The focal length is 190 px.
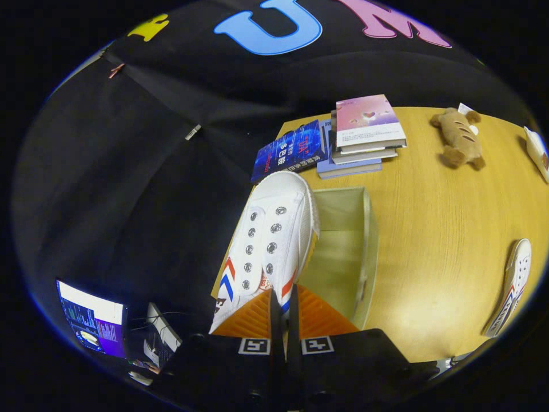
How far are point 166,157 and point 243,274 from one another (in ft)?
2.793

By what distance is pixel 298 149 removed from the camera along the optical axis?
502 millimetres

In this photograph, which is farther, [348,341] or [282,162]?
[282,162]

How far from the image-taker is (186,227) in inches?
31.58

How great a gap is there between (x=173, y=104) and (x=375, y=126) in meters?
0.938

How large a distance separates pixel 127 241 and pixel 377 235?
88.0 centimetres

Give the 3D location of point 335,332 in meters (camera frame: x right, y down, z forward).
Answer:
(0.030, 0.073, 0.070)

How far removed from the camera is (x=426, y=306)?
0.661 feet

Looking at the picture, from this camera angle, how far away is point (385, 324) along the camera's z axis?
0.229 meters

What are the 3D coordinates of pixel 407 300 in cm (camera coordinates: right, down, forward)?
(23.8, 19.3, 23.3)

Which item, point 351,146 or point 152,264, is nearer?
point 351,146

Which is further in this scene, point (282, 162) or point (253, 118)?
point (253, 118)

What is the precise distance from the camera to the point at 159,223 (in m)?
0.721

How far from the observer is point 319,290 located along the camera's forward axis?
1.093 ft

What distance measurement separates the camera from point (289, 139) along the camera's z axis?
1.859 feet

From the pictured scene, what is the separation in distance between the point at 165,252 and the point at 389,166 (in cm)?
91.0

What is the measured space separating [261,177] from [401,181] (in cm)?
39.6

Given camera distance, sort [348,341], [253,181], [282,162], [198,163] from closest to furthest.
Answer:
[348,341] → [282,162] → [253,181] → [198,163]

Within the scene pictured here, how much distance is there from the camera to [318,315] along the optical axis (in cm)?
9.0

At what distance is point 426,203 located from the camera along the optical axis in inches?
11.69

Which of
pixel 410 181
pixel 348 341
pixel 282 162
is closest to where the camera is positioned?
pixel 348 341

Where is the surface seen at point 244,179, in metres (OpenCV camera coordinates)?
(-0.170, -0.172, 1.036)

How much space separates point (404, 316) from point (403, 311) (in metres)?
0.012
